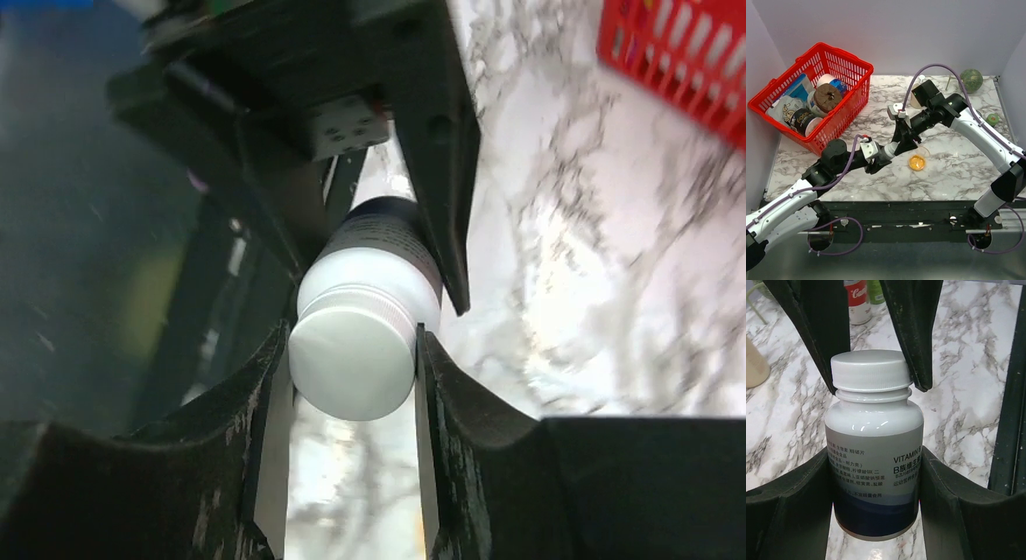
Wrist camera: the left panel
* **camera depth of the white cap @ (x=354, y=367):** 13.3 cm
